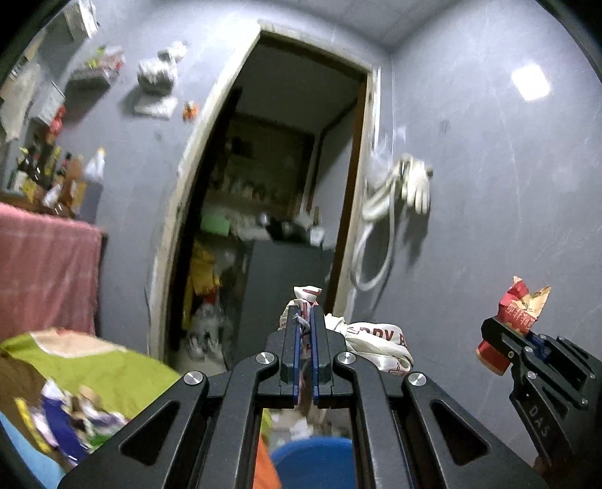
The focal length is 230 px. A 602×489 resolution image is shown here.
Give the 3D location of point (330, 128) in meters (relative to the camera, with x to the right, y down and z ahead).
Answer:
(0.258, -1.141, 1.881)

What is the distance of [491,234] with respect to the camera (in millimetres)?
472

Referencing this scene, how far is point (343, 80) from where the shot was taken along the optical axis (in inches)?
49.73

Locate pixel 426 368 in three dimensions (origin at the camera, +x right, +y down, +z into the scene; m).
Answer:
(0.390, 0.358, 0.581)

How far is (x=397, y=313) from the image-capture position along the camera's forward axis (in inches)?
30.35

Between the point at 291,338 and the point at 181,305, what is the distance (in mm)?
1522

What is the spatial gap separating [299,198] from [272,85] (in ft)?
3.456

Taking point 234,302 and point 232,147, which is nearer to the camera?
point 234,302

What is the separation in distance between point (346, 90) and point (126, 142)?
149.1 cm

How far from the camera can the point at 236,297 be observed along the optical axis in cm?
129.0

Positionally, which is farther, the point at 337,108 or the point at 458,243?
the point at 337,108

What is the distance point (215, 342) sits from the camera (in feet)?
4.720

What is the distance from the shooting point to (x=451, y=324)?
545 mm

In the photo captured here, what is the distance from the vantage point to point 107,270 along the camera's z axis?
577 millimetres

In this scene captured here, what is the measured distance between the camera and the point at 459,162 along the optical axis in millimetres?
595

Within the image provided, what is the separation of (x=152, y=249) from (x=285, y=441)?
915 mm

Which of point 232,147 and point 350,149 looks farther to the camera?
point 232,147

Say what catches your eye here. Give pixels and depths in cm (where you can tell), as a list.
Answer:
- pink cloth-covered counter [45, 263]
- packet [521, 305]
- crumpled white printed ribbon [376, 342]: 12.1 cm
